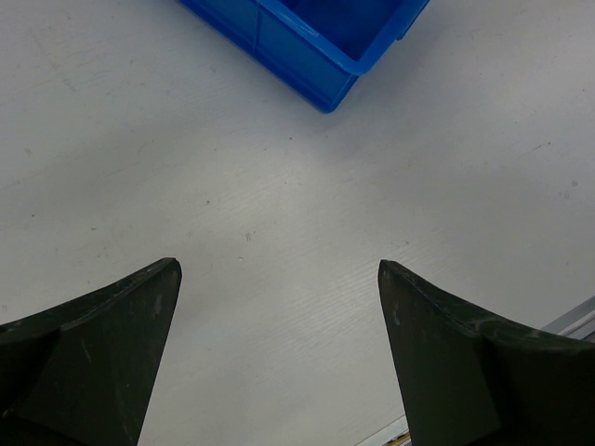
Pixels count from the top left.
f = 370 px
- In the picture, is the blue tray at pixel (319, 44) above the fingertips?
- Yes.
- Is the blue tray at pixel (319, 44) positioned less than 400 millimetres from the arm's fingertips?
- Yes.
